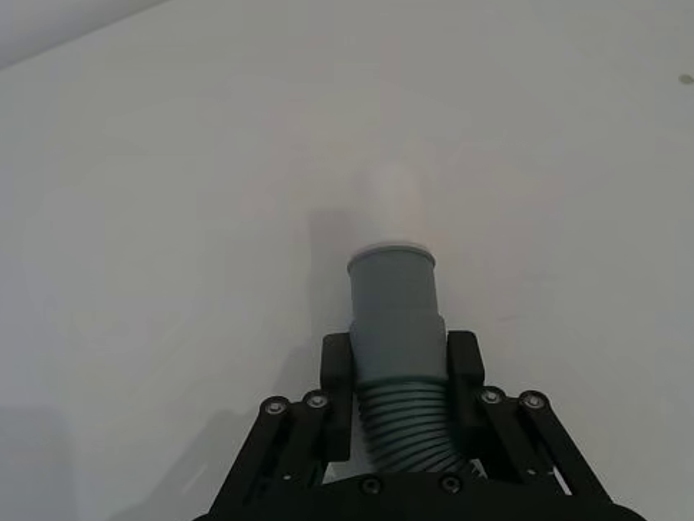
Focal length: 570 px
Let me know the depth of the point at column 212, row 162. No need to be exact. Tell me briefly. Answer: The distance between the lens and the point at column 212, row 162 is 24 cm.
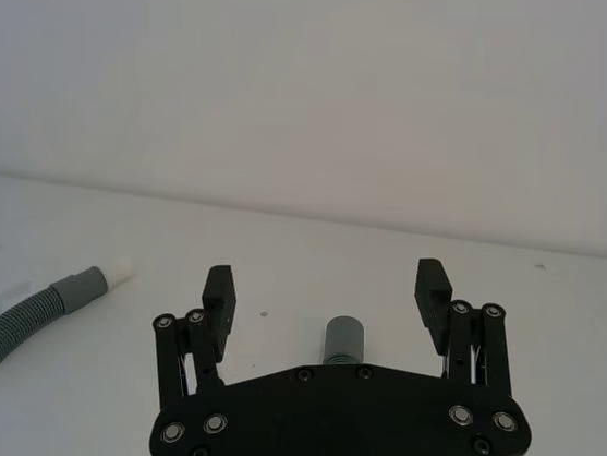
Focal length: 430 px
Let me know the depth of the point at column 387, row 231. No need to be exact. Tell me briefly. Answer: The distance between the lens and the point at column 387, row 231 is 44 cm.
